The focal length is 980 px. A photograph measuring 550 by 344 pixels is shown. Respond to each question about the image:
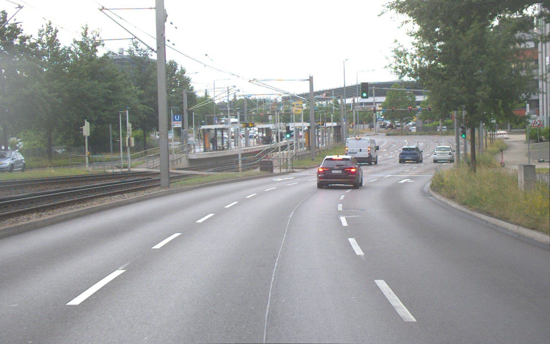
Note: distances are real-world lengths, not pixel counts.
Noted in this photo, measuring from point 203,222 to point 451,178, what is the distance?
1674 cm

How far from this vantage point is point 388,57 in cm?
3924

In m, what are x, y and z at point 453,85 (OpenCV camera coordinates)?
(6.60, -3.03, 35.93)

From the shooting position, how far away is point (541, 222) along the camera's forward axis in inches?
734

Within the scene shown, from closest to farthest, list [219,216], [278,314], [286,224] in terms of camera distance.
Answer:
[278,314] < [286,224] < [219,216]

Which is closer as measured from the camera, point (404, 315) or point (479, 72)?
point (404, 315)

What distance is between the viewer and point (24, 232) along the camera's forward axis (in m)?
18.1

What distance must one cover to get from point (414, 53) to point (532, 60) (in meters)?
4.63

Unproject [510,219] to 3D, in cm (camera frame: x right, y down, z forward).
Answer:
(512, 109, 2122)

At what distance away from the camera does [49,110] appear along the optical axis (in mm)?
77762

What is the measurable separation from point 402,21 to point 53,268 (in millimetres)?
11327

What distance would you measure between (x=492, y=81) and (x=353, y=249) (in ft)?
67.8

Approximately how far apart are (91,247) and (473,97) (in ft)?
72.1

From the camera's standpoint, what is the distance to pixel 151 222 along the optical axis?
21.7 m

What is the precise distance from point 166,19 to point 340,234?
2164 centimetres

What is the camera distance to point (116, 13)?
38760mm

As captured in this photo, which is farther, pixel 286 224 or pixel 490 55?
pixel 490 55

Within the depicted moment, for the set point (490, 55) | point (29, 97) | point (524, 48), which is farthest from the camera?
point (29, 97)

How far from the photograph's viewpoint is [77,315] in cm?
921

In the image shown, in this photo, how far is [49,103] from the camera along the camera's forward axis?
77.9 meters

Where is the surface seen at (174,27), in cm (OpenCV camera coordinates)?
(-393, -557, 3902)

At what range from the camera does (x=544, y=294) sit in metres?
10.9
